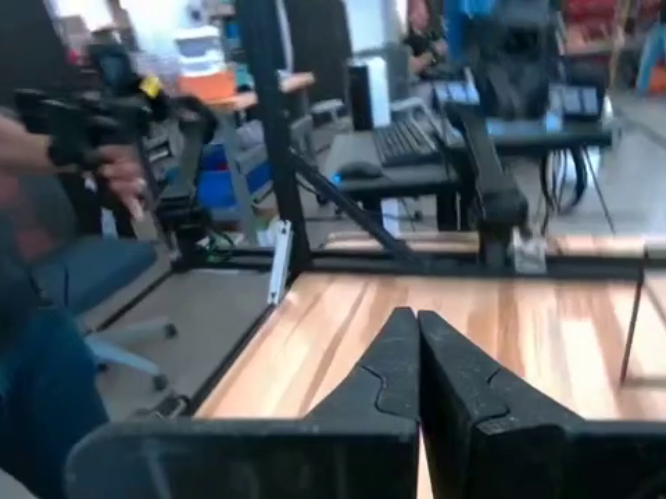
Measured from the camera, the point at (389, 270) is 83.1 centimetres away.
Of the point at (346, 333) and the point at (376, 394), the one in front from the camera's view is the point at (376, 394).
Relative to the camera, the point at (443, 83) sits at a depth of 51.9 centimetres.
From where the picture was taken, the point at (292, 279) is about 86.9 centimetres away.
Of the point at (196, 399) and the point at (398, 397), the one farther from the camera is the point at (196, 399).
